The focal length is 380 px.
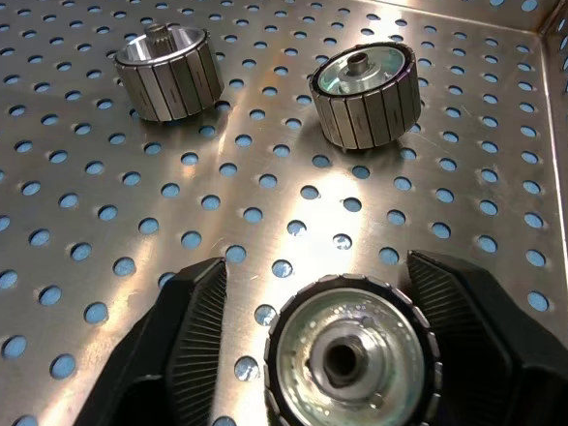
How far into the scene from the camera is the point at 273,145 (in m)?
0.154

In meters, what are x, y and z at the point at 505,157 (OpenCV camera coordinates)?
(0.086, -0.022, 0.148)

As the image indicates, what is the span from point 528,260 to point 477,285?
0.057 meters

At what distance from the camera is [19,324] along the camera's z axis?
0.354ft

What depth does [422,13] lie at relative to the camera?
0.215 metres

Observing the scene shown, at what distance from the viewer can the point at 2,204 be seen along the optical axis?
0.132 meters

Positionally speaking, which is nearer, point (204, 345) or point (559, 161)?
point (204, 345)

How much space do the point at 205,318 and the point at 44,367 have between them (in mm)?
53

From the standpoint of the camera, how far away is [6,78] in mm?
175

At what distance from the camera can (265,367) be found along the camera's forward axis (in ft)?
0.284

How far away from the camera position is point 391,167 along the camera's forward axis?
0.145 meters

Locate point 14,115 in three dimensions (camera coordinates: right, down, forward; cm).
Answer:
(-11.5, -4.1, 16.0)

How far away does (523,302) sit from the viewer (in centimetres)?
11.2

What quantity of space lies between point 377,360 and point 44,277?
3.99 inches

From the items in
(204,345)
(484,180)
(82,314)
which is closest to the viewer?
(204,345)

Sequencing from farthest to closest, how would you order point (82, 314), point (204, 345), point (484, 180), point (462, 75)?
point (462, 75) > point (484, 180) > point (82, 314) > point (204, 345)

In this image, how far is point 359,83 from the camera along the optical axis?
136 mm

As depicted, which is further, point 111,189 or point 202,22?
point 202,22

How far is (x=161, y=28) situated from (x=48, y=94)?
0.208ft

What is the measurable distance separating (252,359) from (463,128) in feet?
0.408

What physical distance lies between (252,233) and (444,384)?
0.231 ft

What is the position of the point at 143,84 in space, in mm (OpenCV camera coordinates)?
(-54, -49, 145)

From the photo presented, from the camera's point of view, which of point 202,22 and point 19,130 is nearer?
point 19,130
